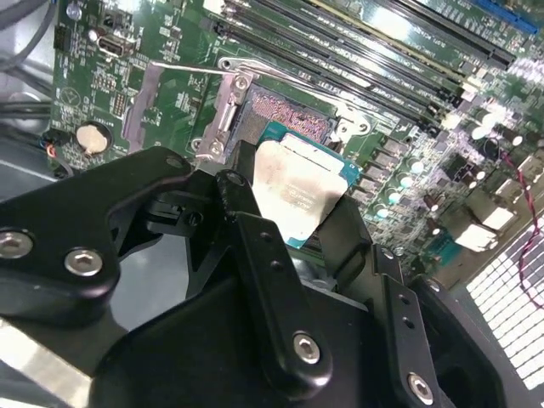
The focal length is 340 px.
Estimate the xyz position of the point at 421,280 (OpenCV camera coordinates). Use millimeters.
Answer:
(52, 27, 115)

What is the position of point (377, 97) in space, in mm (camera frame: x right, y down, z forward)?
(66, -64, 205)

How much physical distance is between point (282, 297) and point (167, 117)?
17.8 centimetres

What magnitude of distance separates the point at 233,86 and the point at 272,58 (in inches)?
1.11

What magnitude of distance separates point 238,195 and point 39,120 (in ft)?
0.69

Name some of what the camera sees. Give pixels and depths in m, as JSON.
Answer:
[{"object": "cpu", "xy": [297, 189], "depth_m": 0.150}, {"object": "socket", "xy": [285, 115], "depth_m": 0.212}]

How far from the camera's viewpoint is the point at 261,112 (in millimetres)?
211

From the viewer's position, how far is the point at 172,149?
0.23 metres

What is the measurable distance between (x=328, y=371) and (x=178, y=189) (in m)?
0.07

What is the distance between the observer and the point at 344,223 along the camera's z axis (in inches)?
5.69

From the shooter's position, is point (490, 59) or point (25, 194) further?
point (490, 59)

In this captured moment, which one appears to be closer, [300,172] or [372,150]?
[300,172]

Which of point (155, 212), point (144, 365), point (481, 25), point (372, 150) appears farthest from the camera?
point (372, 150)

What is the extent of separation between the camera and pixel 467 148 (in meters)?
0.22

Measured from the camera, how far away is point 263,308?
6.8 centimetres

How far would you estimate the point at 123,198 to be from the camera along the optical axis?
0.08 metres

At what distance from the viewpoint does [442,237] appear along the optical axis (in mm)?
261

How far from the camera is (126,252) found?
100mm
